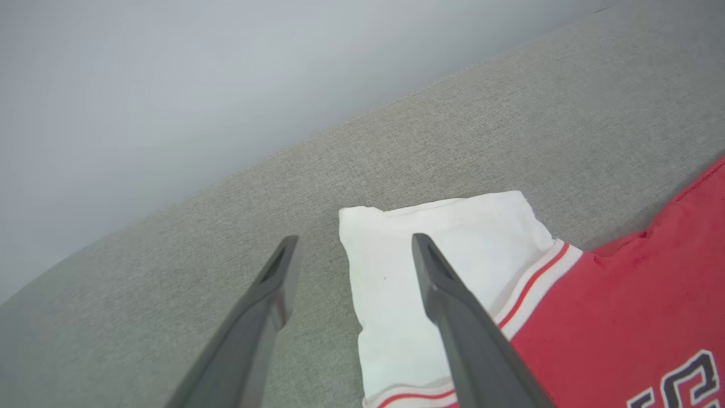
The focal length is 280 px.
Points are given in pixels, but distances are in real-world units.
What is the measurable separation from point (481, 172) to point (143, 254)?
0.297m

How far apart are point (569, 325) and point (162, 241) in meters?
0.319

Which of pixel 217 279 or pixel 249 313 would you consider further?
pixel 217 279

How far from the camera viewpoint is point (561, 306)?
179 mm

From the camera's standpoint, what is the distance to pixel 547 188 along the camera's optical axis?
0.217 metres

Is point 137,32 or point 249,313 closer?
point 249,313

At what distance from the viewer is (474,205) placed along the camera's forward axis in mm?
216

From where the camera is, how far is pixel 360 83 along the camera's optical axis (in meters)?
0.361

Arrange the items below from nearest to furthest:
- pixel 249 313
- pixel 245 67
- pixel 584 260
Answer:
pixel 249 313 < pixel 584 260 < pixel 245 67

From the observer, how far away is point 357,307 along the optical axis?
0.197m

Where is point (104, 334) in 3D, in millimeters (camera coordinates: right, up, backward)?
(-207, -111, -215)

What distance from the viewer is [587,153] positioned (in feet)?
0.743

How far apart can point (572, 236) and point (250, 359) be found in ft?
0.746

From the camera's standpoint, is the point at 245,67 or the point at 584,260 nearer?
the point at 584,260

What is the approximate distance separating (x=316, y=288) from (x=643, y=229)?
247 millimetres

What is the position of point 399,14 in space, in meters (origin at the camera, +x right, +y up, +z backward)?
(0.041, 0.196, -0.296)

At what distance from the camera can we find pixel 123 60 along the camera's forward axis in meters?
0.237

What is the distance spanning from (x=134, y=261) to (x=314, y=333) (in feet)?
0.569

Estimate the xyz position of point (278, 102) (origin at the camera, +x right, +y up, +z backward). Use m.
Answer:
(-0.102, 0.117, -0.343)

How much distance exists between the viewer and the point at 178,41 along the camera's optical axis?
0.240 m

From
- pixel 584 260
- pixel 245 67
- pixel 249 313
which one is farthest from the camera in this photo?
pixel 245 67

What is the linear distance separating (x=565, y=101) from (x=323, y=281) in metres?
0.267

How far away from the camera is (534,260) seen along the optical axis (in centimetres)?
19.6
